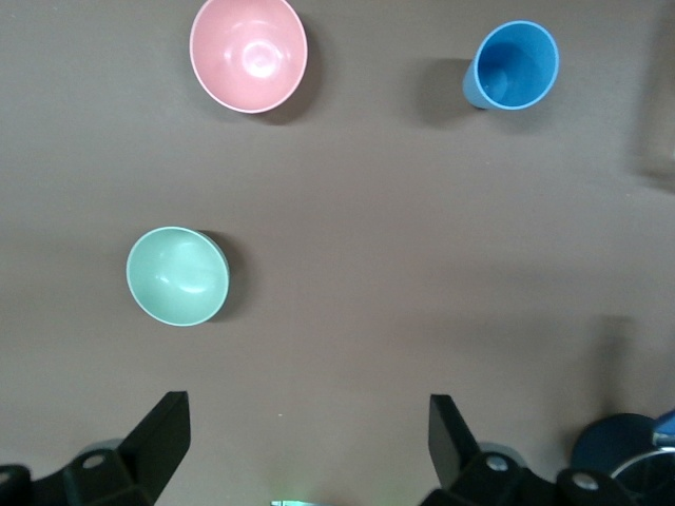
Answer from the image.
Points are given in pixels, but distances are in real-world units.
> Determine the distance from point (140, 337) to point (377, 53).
526mm
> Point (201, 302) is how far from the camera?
584mm
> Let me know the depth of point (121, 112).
542mm
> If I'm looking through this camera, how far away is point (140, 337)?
615mm
